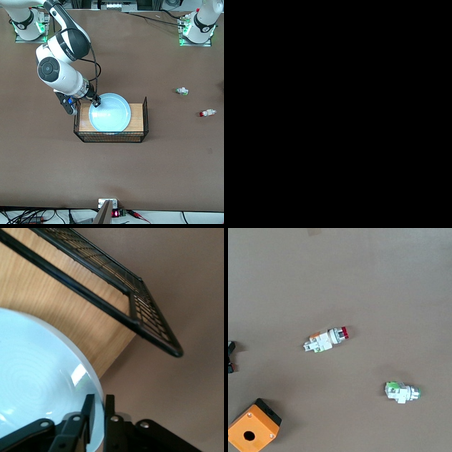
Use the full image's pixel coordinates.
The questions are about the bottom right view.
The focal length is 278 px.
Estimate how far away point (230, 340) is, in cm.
53.8
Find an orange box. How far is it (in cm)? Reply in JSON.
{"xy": [252, 429], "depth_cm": 52.3}
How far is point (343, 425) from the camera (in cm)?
58.9
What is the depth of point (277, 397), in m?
0.572
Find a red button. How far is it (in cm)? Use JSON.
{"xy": [327, 338], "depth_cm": 50.0}
